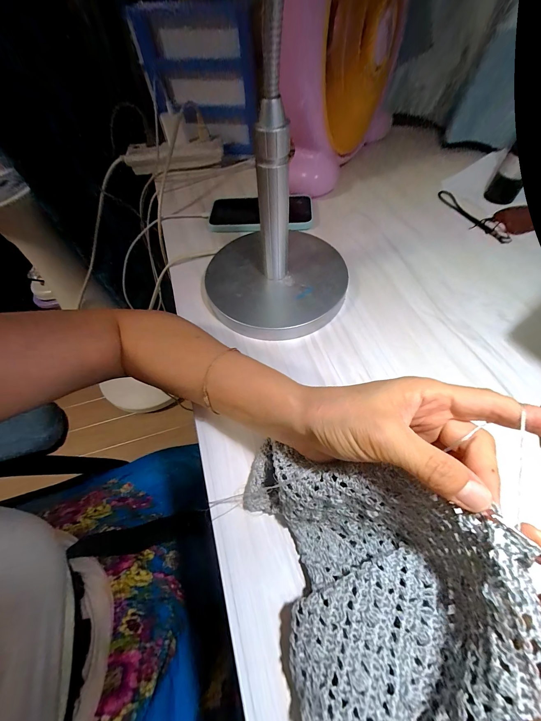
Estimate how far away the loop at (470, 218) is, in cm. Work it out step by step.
Edges: (438, 193), (510, 241)
Physical span: about 13.4 cm
Span in pixels = sqrt((510 - 438)^2 + (241 - 193)^2) = 87 px
Focal length: about 270 px
Depth = focal length * physical span / span in pixels = 270 * 13.4 / 87 = 41.6 cm
